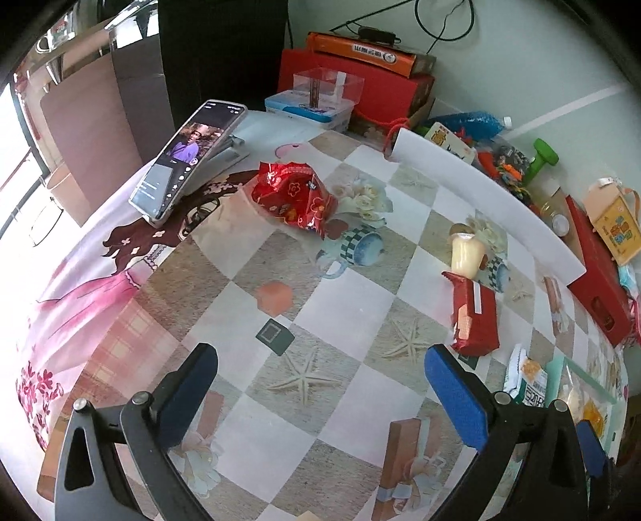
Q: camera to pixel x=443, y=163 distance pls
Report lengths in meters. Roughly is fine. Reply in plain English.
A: Pixel x=443, y=163 sits 0.30 meters from the camera.
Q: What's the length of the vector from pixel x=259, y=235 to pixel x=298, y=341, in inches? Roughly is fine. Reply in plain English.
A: The Euclidean distance from pixel x=259, y=235 to pixel x=298, y=341 measures 4 inches.
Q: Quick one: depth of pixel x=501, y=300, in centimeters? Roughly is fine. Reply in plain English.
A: Pixel x=501, y=300 has a depth from the camera of 22 centimeters.
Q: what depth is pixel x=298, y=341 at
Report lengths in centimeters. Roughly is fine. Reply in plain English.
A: From the lens, pixel x=298, y=341 is about 18 centimeters away.
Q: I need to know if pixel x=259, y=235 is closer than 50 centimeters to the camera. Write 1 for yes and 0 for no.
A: 1
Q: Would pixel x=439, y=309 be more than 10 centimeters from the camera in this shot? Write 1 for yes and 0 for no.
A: 1
